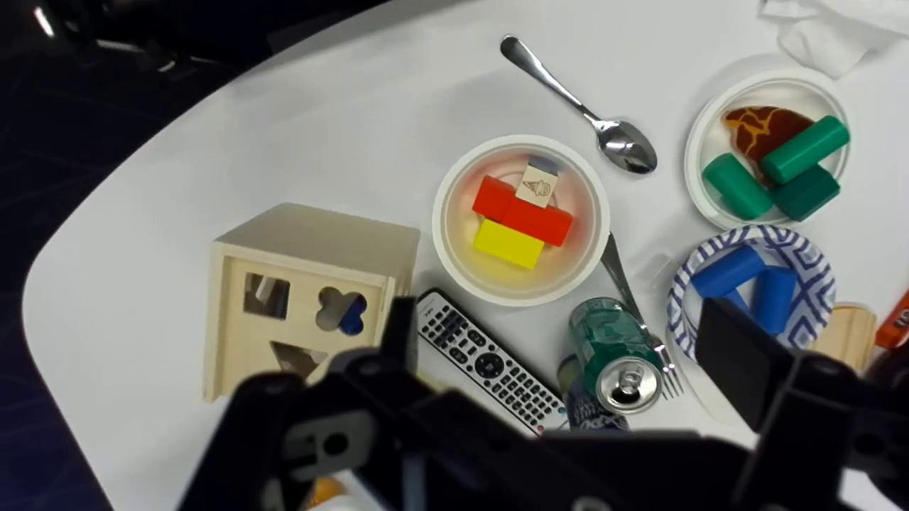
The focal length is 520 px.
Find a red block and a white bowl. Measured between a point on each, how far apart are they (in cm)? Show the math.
Red block: pixel (497, 192), depth ≈ 47.6 cm
White bowl: pixel (513, 286), depth ≈ 50.0 cm
Offset in the image plane ≈ 8.9 cm
Depth offset = 50.0 - 47.6 = 2.4 cm
Total distance = sqrt(offset in the image plane^2 + depth offset^2) = sqrt(8.9^2 + 2.4^2) = 9.2 cm
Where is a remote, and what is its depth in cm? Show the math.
Location: (449, 328)
Edge pixels: (473, 381), (503, 348)
Span in pixels = sqrt((503 - 473)^2 + (381 - 348)^2) = 45 px
True span ≈ 4.9 cm
Distance from the camera = focal length * true span / span in pixels = 520 * 4.9 / 45 = 56.6 cm
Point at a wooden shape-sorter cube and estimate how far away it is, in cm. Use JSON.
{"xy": [317, 249], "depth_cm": 41.6}
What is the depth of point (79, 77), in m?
1.25
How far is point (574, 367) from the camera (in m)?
0.53
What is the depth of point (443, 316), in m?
0.54
